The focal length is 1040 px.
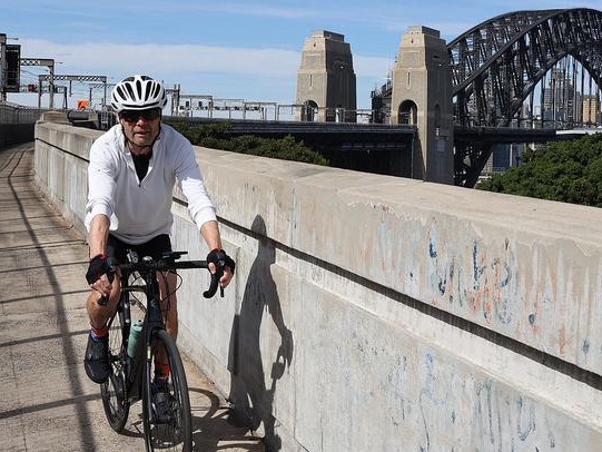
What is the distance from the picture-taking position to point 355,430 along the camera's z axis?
4018 mm

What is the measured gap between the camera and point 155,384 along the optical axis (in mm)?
4385

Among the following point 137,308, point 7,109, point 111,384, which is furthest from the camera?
point 7,109

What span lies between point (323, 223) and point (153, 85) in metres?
1.00

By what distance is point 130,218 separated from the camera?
4.91 metres

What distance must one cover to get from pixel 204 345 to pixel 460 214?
3.60 metres

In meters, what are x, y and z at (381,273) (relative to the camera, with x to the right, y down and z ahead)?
(0.29, 0.17, 3.75)

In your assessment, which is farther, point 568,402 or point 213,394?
point 213,394

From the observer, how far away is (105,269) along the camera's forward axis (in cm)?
426

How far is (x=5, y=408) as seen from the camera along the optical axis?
5760mm

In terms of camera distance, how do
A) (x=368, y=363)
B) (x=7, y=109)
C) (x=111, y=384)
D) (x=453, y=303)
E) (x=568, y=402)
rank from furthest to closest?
(x=7, y=109)
(x=111, y=384)
(x=368, y=363)
(x=453, y=303)
(x=568, y=402)

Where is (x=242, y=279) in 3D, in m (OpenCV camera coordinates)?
(-0.32, 0.29, 5.61)

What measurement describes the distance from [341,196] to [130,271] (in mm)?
1024

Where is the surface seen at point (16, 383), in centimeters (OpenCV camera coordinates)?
(-172, 95, 625)

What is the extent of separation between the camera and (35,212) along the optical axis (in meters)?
17.7

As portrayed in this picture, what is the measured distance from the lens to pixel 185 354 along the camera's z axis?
709 centimetres

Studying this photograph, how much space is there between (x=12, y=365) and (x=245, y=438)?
212cm

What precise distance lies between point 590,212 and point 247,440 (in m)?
2.68

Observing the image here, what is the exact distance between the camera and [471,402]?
3.10m

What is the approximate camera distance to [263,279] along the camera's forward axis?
17.1ft

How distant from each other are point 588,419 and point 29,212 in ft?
52.7

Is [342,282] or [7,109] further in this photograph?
[7,109]

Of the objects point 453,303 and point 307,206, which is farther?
point 307,206
